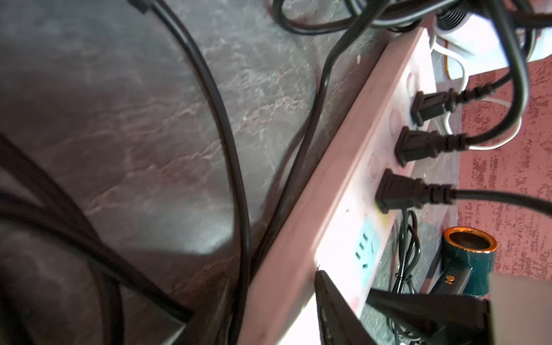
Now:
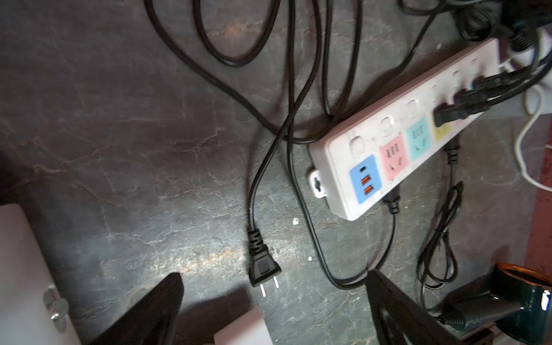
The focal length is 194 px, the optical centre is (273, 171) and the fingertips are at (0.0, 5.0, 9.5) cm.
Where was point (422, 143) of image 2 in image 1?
[371, 250]
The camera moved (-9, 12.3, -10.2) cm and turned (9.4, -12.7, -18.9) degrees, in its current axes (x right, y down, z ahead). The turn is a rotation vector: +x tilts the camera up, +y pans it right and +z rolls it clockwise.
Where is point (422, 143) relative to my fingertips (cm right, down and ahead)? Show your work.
In image 1: (371, 250)
Lens distortion: small
With the camera's turn undone = (371, 250) rotated by (-9.4, 12.7, 18.9) degrees = (400, 350)
Parallax in y = 350 - 143 = 207 px
Pixels from centre = 350 - 171 = 179 px
Depth = (focal length · move down - pixels from centre · move ahead) / parallax = (194 · 12.3 - 179 · (-10.2)) / 207 = (2386.2 - (-1825.8)) / 207 = 4212 / 207 = 20.3 cm
Right of the camera = (x - centre x) · depth / focal length = (422 - 273) · 20.3 / 194 = 15.6 cm
Down from the camera = (y - centre y) · depth / focal length = (143 - 171) · 20.3 / 194 = -2.9 cm
Offset = (right, down, depth) - fingertips = (15.6, -2.9, 20.3) - (0.0, 5.0, 9.5) = (15.6, -7.9, 10.8) cm
Between the fingers? no
